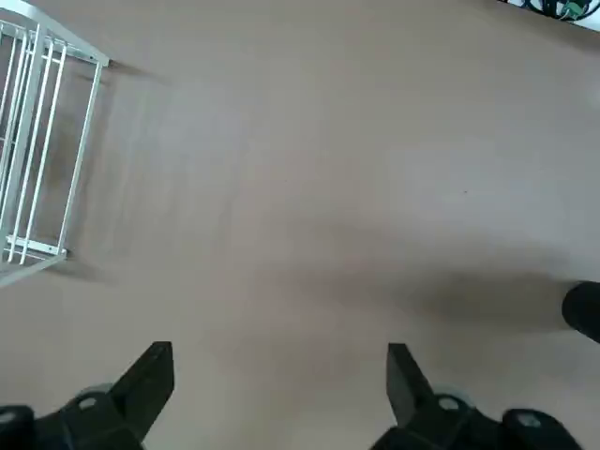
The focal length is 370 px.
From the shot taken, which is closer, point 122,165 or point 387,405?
point 122,165

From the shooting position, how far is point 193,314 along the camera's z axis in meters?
0.602

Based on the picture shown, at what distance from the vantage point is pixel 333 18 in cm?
55.2

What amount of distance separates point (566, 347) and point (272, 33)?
752 millimetres

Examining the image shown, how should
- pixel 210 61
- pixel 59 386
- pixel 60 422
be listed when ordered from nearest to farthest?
1. pixel 60 422
2. pixel 210 61
3. pixel 59 386

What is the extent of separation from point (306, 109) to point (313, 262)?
24.7cm

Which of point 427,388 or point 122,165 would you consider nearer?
point 427,388

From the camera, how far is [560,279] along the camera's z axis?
0.646 m

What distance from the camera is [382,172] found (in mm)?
593

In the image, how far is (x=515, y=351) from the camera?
660 mm

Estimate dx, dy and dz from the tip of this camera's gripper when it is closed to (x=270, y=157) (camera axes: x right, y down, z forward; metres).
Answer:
(-0.041, -0.165, 0.419)

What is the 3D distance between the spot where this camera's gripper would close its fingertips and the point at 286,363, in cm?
50.4

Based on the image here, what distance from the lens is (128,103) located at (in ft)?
1.791

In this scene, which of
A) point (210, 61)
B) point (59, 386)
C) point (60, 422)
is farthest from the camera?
point (59, 386)

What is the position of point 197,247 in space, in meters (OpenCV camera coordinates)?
(-0.168, 0.027, 0.586)

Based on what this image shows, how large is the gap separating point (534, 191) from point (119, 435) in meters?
0.705

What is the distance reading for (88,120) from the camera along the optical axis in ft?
1.783

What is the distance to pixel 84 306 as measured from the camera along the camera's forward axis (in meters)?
0.585

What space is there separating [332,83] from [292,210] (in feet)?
0.680

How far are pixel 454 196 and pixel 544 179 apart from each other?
0.531 ft

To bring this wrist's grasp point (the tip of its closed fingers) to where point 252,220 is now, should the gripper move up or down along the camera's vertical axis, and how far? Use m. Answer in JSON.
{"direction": "up", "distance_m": 0.066}

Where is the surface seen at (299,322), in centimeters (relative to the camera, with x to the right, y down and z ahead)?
(-0.4, 15.8, 61.9)

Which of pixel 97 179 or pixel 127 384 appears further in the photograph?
pixel 97 179

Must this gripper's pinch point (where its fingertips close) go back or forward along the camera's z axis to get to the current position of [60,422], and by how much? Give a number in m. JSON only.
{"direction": "back", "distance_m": 0.063}

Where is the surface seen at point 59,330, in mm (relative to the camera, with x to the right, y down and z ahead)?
(-395, 164, 588)

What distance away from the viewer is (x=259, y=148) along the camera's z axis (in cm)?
57.1

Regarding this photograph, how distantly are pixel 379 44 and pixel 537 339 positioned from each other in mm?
589
